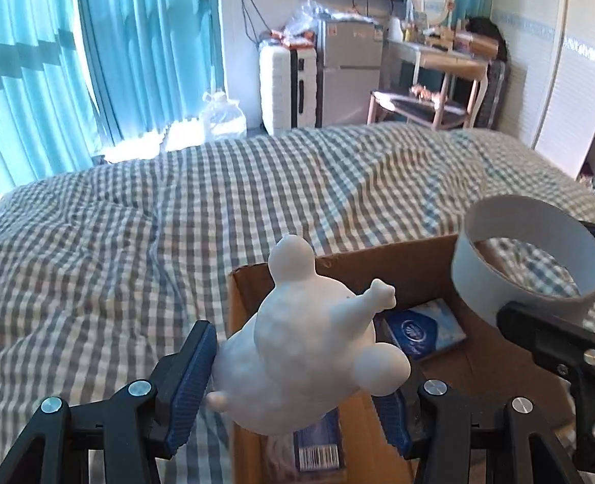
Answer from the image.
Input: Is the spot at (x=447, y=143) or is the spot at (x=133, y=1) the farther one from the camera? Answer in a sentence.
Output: The more distant is the spot at (x=133, y=1).
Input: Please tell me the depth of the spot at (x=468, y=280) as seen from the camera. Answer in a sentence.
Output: The depth is 12.3 centimeters.
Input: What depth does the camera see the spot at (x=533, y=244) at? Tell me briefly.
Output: Approximately 15.1 centimeters.
